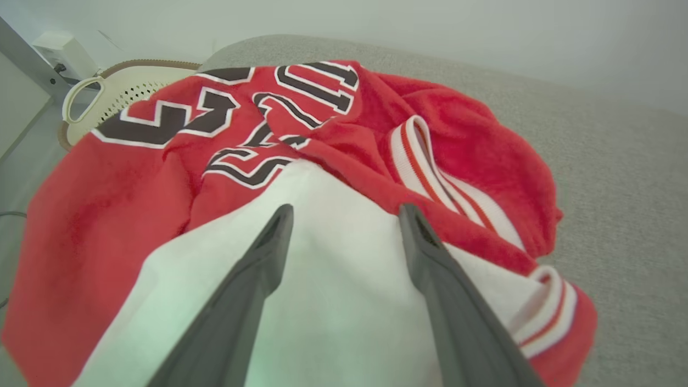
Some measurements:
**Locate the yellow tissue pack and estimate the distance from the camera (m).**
no yellow tissue pack in this image

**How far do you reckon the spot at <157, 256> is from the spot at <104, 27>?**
0.608 m

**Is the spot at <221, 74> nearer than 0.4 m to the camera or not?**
yes

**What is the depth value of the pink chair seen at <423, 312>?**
can't see any pink chair

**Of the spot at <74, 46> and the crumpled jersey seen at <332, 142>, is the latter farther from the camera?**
no

